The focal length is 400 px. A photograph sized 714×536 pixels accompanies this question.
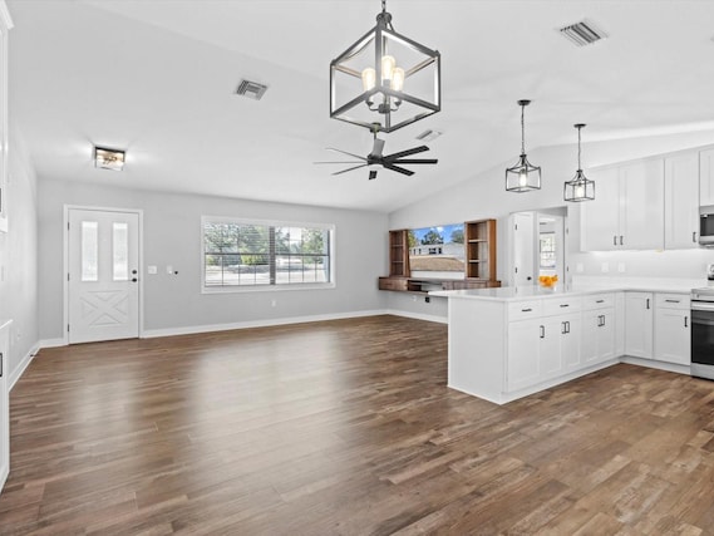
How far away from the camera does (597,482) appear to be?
89.4 inches

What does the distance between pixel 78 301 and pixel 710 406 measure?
305 inches

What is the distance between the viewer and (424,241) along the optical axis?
8.70m

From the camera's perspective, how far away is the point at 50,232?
583 centimetres

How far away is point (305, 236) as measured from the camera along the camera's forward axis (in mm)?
8424

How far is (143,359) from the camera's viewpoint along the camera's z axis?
199 inches

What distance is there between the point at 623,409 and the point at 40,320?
7245 mm

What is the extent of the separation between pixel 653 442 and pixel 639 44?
285 centimetres

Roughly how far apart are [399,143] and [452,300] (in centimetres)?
269

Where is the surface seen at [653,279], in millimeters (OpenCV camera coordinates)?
(3742, 144, 5138)

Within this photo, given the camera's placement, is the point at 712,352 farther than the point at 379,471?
Yes

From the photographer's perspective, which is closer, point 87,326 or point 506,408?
point 506,408

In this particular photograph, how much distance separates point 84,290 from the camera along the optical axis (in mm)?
6073

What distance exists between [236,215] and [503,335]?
555cm

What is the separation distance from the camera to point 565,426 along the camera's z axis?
10.0 ft

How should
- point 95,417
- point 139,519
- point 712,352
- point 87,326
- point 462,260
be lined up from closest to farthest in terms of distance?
point 139,519, point 95,417, point 712,352, point 87,326, point 462,260

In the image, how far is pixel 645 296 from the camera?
15.7ft

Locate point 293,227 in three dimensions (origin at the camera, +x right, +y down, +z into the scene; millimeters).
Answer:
(-1324, -826, 8216)

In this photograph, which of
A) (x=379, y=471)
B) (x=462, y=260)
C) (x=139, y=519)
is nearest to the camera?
(x=139, y=519)

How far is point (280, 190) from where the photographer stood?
7098 millimetres

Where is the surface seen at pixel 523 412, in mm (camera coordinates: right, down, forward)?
(1369, 1186, 3314)

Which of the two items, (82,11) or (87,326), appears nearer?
(82,11)

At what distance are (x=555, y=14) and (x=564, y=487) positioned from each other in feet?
9.62
